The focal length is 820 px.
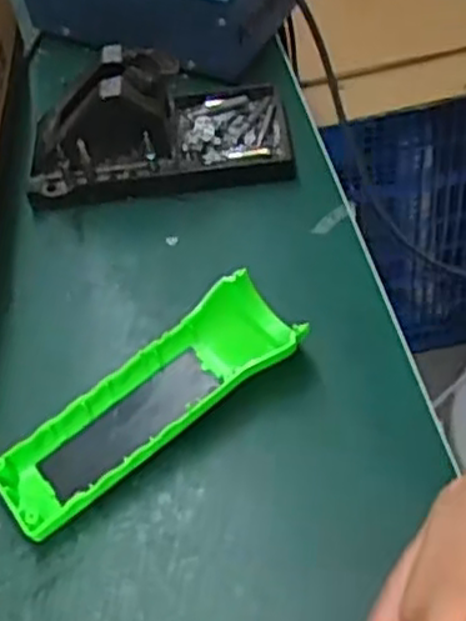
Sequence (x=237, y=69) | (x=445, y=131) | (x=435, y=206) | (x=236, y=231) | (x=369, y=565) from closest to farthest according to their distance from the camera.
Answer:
(x=369, y=565)
(x=236, y=231)
(x=237, y=69)
(x=445, y=131)
(x=435, y=206)

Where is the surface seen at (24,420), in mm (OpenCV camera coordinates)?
(-103, 54, 407)

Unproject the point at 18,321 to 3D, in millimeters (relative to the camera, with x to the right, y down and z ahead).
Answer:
(-117, 6, 442)

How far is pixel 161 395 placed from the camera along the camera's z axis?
0.395 meters

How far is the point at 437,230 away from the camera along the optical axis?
3.435 feet

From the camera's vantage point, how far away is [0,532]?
37.1 cm

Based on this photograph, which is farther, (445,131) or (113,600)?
(445,131)

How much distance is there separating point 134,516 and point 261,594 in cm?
6.5

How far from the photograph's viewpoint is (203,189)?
486 millimetres

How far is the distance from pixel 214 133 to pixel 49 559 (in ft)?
0.873

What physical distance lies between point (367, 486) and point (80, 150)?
0.243m

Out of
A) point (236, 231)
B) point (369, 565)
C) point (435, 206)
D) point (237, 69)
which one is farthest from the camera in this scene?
point (435, 206)

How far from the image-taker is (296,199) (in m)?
0.476

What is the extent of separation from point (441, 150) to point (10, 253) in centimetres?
61.1

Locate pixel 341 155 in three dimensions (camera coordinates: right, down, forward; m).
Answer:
(0.124, -0.177, 0.929)

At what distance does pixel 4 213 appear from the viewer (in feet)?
1.595

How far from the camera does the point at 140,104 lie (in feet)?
1.481

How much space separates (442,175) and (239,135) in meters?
0.533

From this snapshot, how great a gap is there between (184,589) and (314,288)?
16.8 centimetres

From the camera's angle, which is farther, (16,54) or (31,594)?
(16,54)

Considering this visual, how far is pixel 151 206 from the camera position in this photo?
485 millimetres

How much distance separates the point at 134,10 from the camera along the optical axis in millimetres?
535

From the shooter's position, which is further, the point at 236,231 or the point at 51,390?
the point at 236,231
